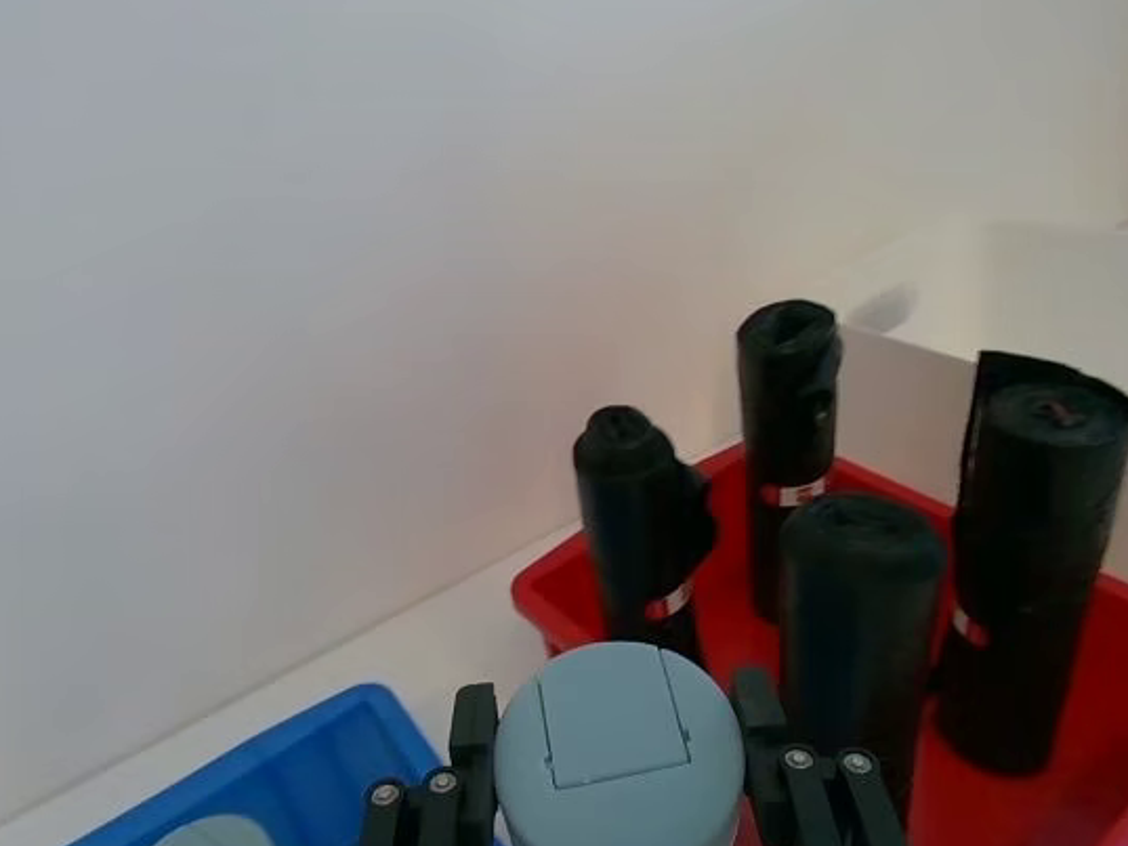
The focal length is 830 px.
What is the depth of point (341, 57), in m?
0.344
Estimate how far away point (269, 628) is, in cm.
42.3
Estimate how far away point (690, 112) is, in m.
0.457
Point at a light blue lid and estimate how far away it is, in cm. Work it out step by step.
Position in the image: (616, 760)
Endpoints: (496, 773), (743, 752)
Span in the image = sqrt((743 - 496)**2 + (773 - 752)**2) = 248 px
Real span ~ 5.0 cm
Depth = focal length * real span / span in the image = 830 * 5.0 / 248 = 16.7 cm
